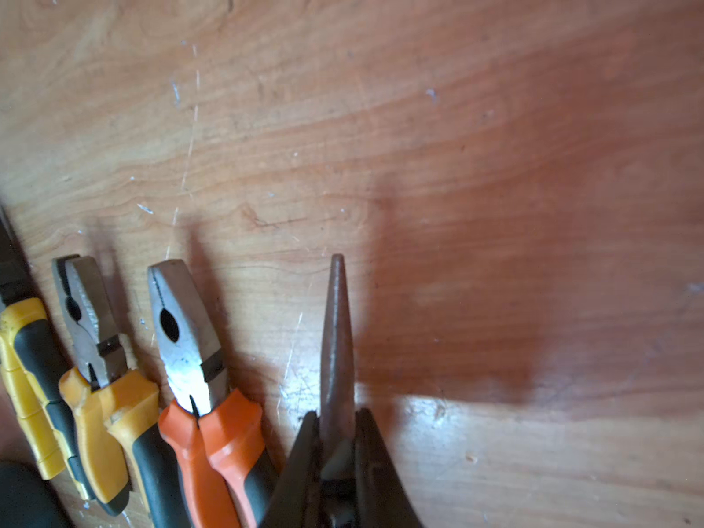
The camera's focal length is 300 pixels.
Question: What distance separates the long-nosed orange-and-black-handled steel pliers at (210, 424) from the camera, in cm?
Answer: roughly 11.6 cm

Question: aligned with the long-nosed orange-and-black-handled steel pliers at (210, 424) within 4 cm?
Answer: no

